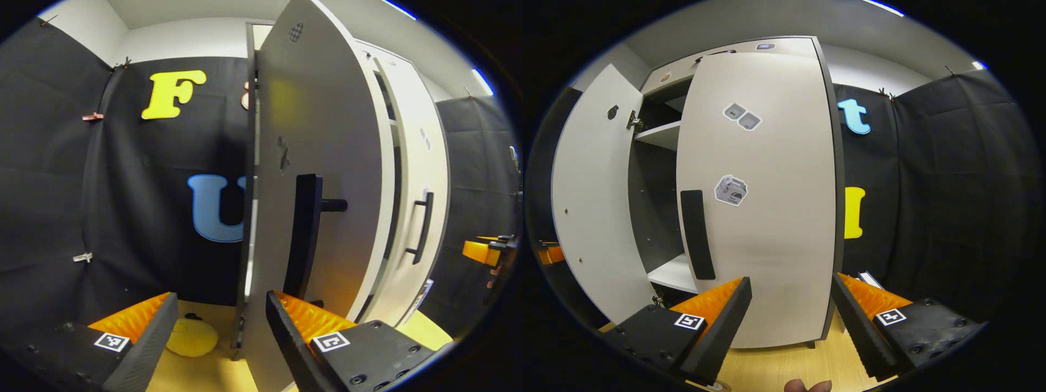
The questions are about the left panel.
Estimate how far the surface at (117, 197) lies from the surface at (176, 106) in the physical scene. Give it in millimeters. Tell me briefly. Close to 554 millimeters.
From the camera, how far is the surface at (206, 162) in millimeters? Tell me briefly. That's 814 millimeters.
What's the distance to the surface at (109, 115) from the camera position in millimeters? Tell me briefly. Its depth is about 674 millimeters.
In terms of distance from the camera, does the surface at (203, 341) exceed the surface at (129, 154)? no
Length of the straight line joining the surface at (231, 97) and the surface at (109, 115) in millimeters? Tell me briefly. Approximately 602 millimeters.
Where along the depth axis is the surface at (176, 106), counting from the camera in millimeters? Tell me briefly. About 781 millimeters.
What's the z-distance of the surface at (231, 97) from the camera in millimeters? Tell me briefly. 825 millimeters.
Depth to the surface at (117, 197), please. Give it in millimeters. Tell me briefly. About 718 millimeters from the camera.
